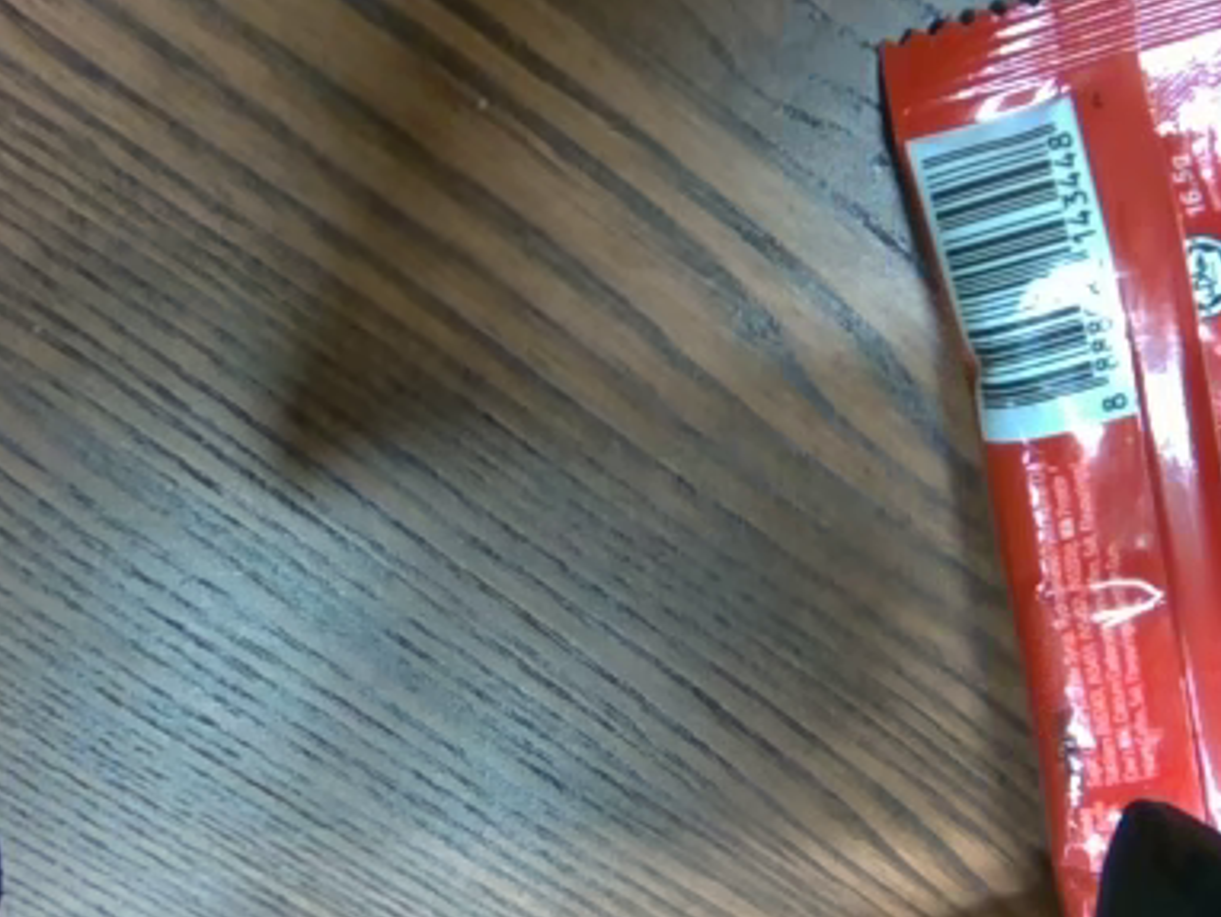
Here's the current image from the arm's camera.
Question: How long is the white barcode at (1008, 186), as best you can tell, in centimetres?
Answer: Approx. 3.3cm.

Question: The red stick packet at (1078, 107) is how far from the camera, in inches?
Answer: Approx. 4.0in.

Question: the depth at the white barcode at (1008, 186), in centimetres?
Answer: Approx. 10.3cm.

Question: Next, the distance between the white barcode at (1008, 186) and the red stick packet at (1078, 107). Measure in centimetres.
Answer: Approx. 0.9cm.

